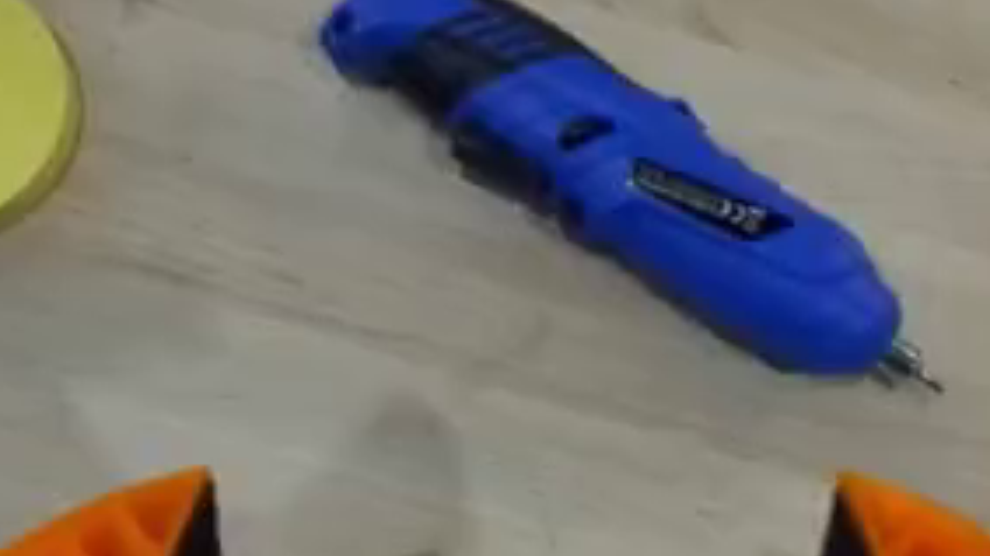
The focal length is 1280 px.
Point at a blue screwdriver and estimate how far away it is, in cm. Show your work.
Location: (613, 166)
Opposite edges: (592, 250), (685, 106)
Size in the image = √((685 - 592)² + (250 - 106)²) = 171 px
Real size ≈ 5.4 cm
Depth = focal length × real size / size in the image = 1280 × 5.4 / 171 = 40.4 cm
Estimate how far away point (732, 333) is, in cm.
41.5
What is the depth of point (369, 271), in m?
0.429
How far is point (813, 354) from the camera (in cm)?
40.5
